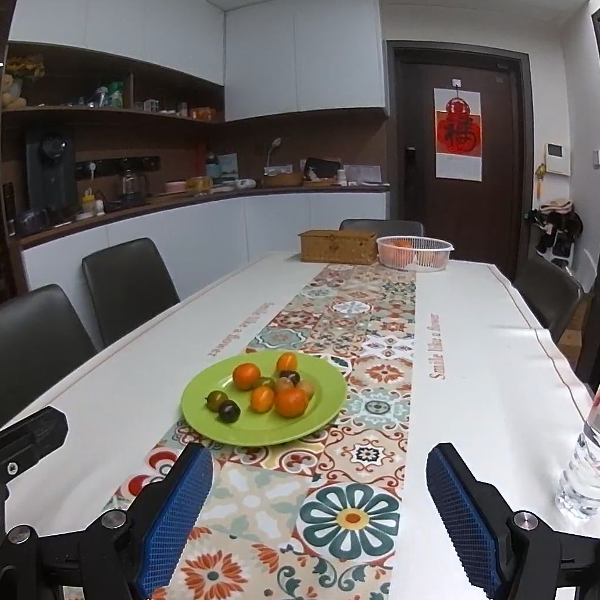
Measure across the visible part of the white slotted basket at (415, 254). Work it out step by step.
Physical size ≈ 24.1 cm
Edge pixels: (377, 254), (450, 254)
Apparent size = 450 − 377 = 73 px
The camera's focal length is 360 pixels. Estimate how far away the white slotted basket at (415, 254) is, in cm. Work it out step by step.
Depth = focal length × physical size / apparent size = 360 × 24.1 / 73 = 118.8 cm
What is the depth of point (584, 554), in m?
0.060
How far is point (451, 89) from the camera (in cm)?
189.1
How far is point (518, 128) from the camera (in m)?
1.848
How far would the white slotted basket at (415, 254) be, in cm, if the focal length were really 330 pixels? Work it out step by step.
Depth = focal length × physical size / apparent size = 330 × 24.1 / 73 = 108.9 cm
